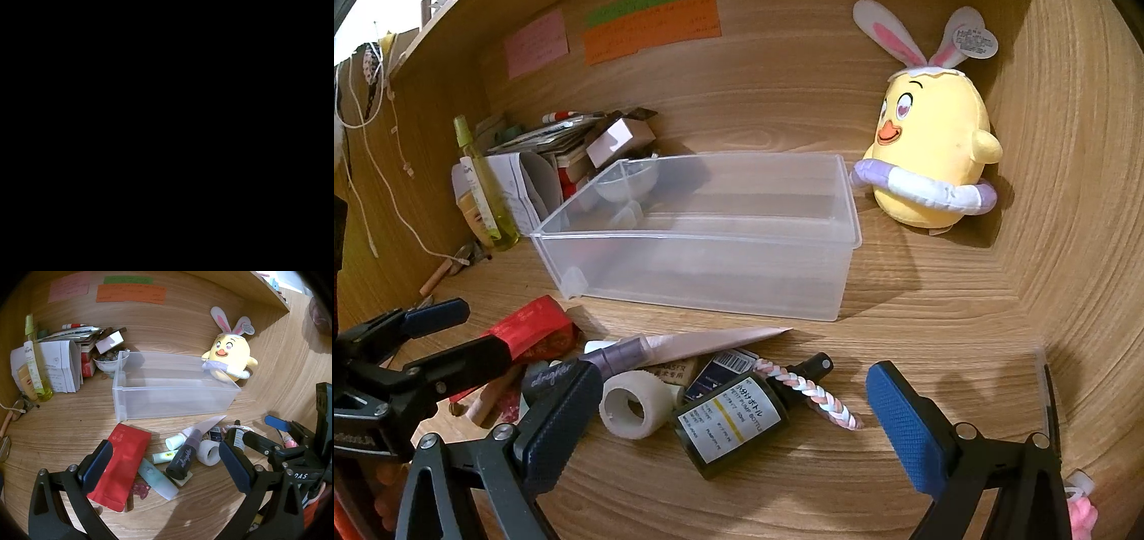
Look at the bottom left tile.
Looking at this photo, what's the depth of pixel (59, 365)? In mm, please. 198 mm
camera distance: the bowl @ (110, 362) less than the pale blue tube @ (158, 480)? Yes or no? no
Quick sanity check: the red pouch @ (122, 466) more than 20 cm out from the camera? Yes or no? no
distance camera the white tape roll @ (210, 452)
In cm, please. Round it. 17 cm
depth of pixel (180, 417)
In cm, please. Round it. 26 cm
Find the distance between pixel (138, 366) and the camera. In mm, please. 325 mm
